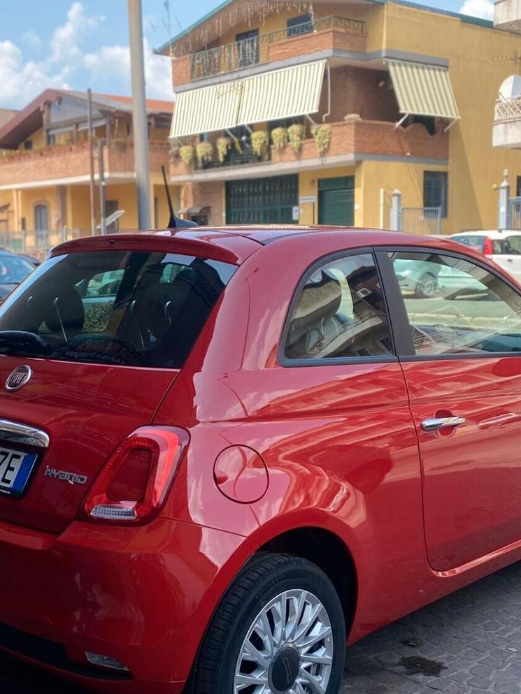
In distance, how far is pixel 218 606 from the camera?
282cm

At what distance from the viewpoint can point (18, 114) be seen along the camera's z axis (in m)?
45.9

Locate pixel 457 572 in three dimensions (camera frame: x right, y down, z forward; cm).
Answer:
(76, 88, 383)

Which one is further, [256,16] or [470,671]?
[256,16]

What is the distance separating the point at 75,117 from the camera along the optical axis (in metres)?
42.8

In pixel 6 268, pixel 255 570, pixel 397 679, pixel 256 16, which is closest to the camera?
pixel 255 570

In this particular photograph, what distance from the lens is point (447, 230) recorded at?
34.3 m

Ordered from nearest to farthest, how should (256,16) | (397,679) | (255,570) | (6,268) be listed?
(255,570) → (397,679) → (6,268) → (256,16)

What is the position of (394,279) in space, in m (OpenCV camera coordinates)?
(0.51, -0.26, 3.78)

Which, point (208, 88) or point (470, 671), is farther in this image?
point (208, 88)

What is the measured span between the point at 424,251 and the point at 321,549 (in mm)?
1397

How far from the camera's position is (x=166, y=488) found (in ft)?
8.94

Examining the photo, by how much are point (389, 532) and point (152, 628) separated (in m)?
1.05

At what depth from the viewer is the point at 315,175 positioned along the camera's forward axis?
34.3 m

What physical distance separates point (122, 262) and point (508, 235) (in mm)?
20836

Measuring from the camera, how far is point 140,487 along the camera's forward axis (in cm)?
274

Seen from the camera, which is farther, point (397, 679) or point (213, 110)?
point (213, 110)

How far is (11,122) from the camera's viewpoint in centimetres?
4651

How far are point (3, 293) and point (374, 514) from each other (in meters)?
12.2

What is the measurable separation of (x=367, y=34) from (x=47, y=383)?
3124cm

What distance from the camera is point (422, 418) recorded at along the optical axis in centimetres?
358

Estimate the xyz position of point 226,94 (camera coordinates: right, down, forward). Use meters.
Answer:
(-1.24, -9.28, 35.38)

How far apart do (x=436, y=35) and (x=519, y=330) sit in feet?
103
